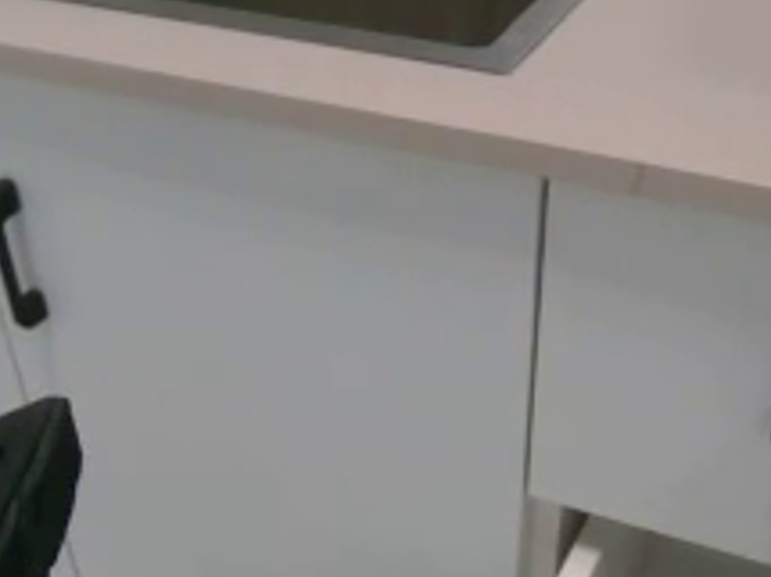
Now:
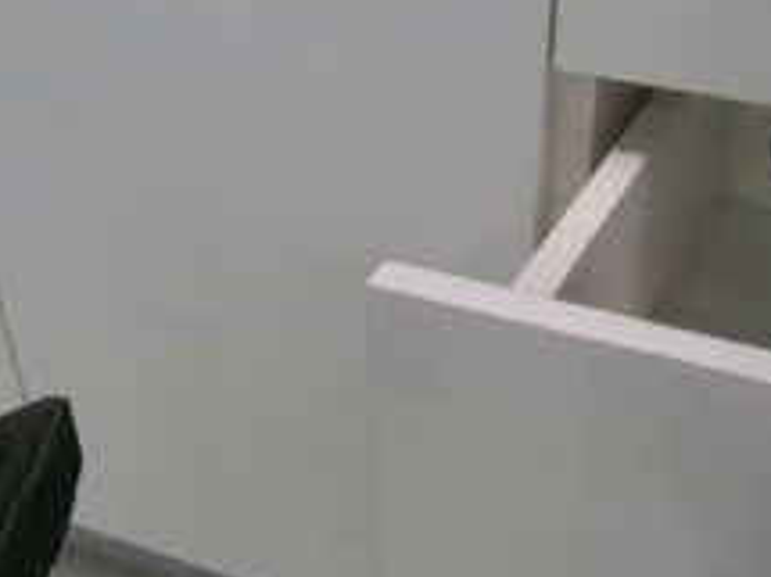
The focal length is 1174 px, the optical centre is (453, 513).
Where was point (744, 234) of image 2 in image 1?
hidden
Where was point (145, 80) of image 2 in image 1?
[209, 453]
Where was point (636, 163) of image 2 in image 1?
[591, 561]
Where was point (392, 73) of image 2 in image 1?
[406, 480]
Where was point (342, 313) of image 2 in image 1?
out of view
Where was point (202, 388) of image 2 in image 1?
out of view
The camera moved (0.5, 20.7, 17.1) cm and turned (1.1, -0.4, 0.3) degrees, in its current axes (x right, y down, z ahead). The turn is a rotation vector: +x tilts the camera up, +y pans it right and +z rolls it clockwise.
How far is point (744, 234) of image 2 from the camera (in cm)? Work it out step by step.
Same point in image 1: hidden, so can't triangulate
Depth by eye ~ 73.3 cm
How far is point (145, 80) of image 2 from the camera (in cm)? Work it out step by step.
Same point in image 1: (209, 453)
Lens distortion: small
Without the rotation = (209, 453) rotated by (-1.1, 0.4, -0.3) degrees = (217, 477)
Parallax in y = 477 - 80 = 397 px
Pixels from centre = 477 - 513 = -36 px
Depth = (focal length * move down - pixels from centre * move ahead) / parallax = (1174 * 20.7 - (-36) * 17.1) / 397 = (24301.8 - (-615.6)) / 397 = 24917.4 / 397 = 62.8 cm
